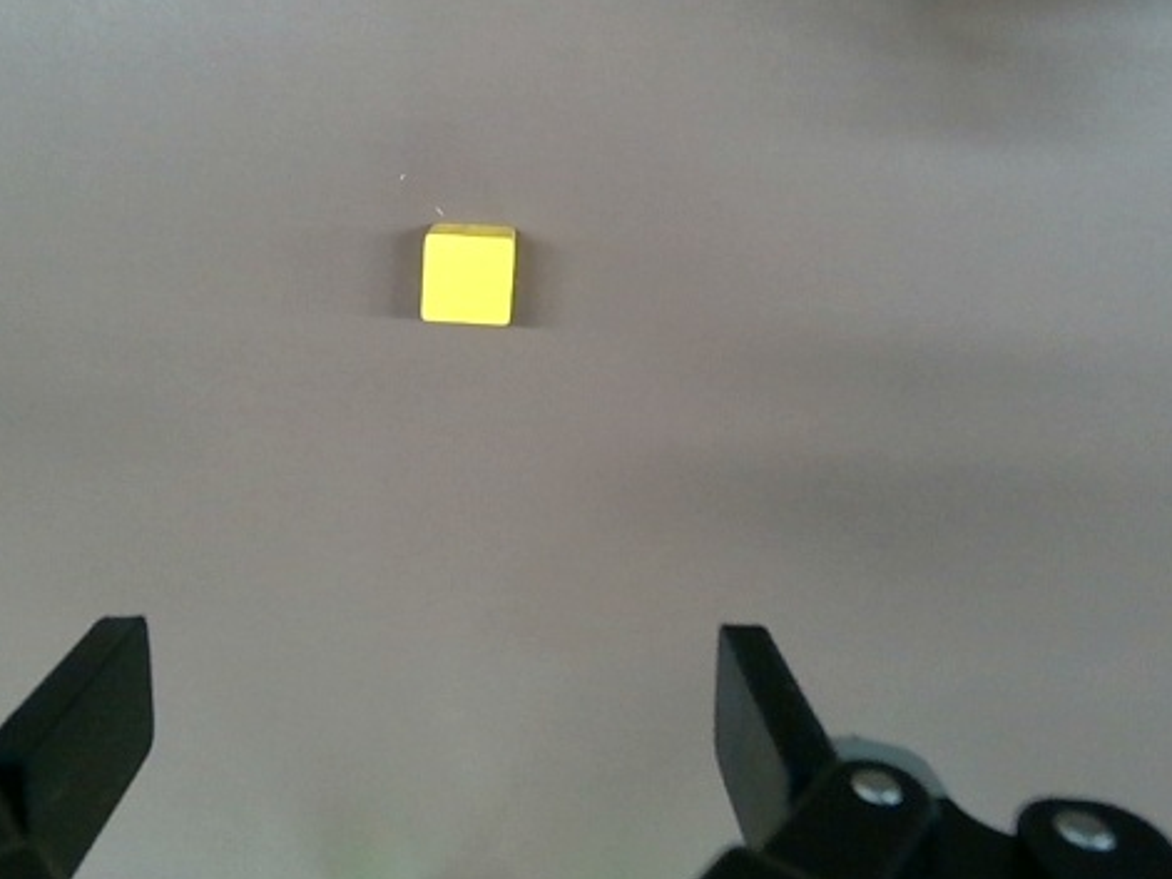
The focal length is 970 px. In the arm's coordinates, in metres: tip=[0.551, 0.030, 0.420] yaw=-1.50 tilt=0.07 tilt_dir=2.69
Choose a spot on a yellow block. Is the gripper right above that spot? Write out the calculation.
Yellow block: at (469, 257)
Going straight down, the gripper lands at: (502, 288)
Error right in the picture ≈ -0.018 m
Error up in the picture ≈ 0.017 m
Picture right, in the arm's axes = (cos(yaw), sin(yaw)) = (cos(-1.50), sin(-1.50)) = (0.071, -0.997)
Picture up, in the arm's axes = (-sin(yaw), cos(yaw)) = (0.997, 0.071)
Move = error right × picture right + error up × picture up = -0.018 × (0.071, -0.997) + 0.017 × (0.997, 0.071) = (0.016, 0.019) m
Goal = tip + move = (0.551, 0.030) + (0.016, 0.019) = (0.567, 0.049) m
Distance to move = √(0.016² + 0.019²) = 0.025 m
Lined up (within 0.02 m)? 0.025 ≥ 0.02, so no
